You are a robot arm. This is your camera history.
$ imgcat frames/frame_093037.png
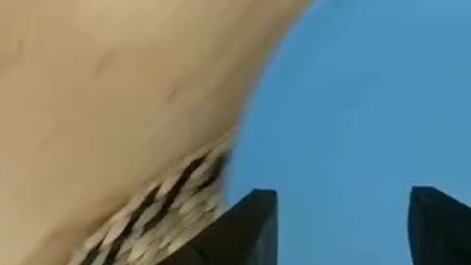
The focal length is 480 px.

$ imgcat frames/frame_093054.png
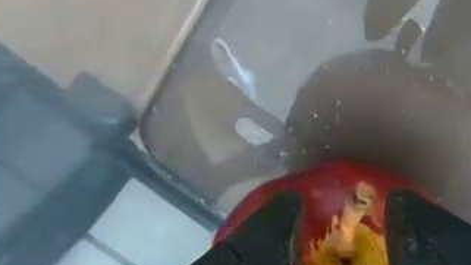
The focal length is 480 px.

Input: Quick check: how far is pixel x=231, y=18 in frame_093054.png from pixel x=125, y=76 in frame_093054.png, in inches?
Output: 1.8 inches
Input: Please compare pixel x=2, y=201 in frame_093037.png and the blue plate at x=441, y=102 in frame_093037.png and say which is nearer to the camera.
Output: Pixel x=2, y=201 in frame_093037.png
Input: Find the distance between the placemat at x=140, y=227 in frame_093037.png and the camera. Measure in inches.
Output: 6.9 inches
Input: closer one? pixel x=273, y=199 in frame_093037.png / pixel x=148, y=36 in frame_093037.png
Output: Pixel x=273, y=199 in frame_093037.png
